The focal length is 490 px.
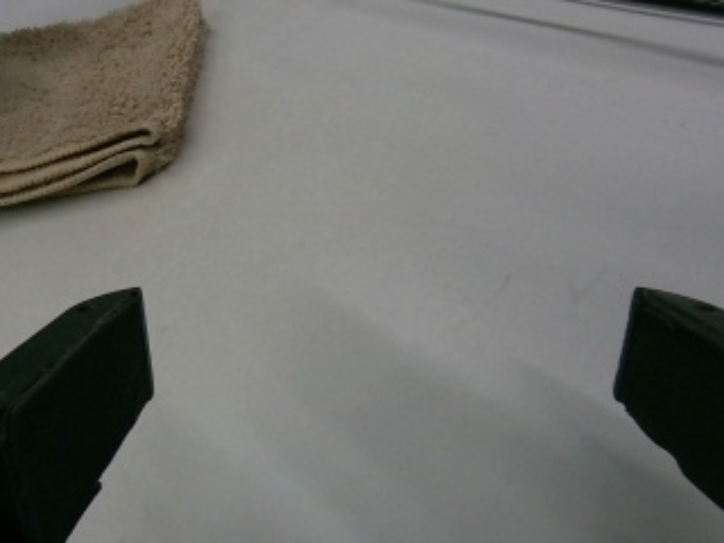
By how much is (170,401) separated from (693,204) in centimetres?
16.1

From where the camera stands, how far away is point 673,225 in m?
0.143

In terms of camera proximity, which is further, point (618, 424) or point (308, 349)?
point (308, 349)

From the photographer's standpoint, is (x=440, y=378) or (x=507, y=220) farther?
(x=507, y=220)

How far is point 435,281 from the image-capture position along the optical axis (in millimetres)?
147

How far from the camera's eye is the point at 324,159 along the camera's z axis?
18.7cm

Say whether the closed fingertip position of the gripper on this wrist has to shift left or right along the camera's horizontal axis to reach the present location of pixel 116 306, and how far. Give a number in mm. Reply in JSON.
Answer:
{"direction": "left", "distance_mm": 42}

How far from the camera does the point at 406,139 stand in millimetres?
185

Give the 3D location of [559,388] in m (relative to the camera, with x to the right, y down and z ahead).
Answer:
(0.048, 0.029, 0.123)

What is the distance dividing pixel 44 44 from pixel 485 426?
299 millimetres

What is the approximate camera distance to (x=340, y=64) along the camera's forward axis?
22.2cm

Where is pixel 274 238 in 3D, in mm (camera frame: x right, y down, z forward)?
(-30, -11, 169)

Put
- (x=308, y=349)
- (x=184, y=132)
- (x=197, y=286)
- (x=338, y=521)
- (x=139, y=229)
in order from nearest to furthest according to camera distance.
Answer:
1. (x=338, y=521)
2. (x=308, y=349)
3. (x=197, y=286)
4. (x=139, y=229)
5. (x=184, y=132)

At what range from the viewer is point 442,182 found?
0.554ft

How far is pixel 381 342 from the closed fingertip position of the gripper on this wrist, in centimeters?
3.0

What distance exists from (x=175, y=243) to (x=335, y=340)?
0.253 ft

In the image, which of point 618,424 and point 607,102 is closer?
point 618,424

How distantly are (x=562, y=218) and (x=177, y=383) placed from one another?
0.126 m

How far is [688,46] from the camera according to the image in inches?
7.21

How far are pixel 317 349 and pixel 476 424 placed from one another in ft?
0.156

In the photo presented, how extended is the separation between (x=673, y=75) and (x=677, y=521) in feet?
0.482

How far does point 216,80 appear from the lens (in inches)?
9.28

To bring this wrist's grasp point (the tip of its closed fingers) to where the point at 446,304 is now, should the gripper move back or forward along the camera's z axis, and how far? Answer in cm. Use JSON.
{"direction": "forward", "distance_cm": 2.9}

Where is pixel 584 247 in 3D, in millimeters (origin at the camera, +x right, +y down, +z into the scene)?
(64, -7, 144)

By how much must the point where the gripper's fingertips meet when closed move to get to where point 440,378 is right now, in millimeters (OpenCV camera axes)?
(17, 22, 17)

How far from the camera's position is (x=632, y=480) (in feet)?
0.357

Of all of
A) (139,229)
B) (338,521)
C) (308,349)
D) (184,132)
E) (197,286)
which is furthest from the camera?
(184,132)
